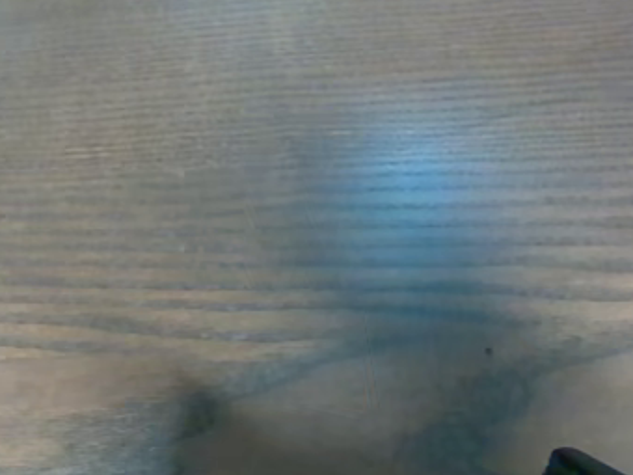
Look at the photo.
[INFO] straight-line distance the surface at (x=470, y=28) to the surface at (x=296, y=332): 14.0cm
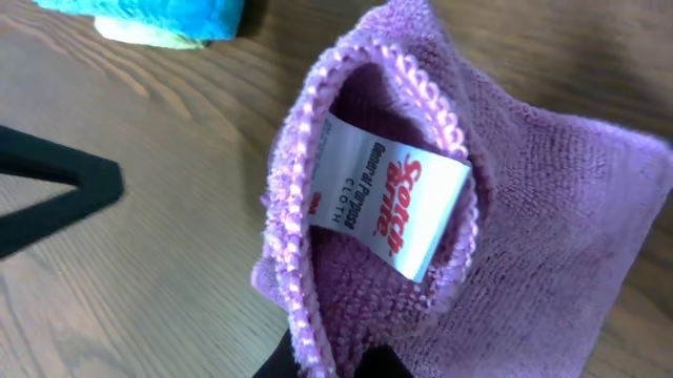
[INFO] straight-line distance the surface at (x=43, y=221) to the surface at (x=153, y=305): 15.6cm
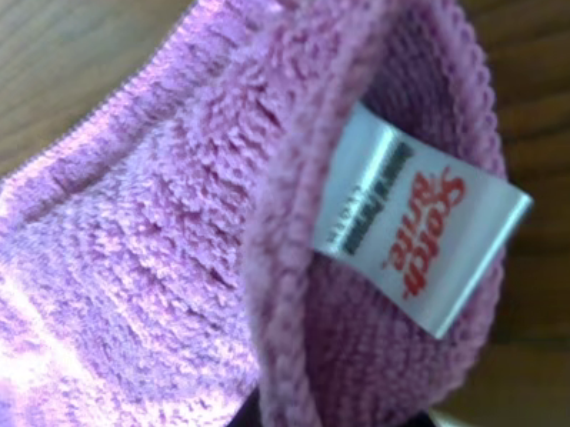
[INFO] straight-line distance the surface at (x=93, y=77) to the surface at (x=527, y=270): 11.9cm
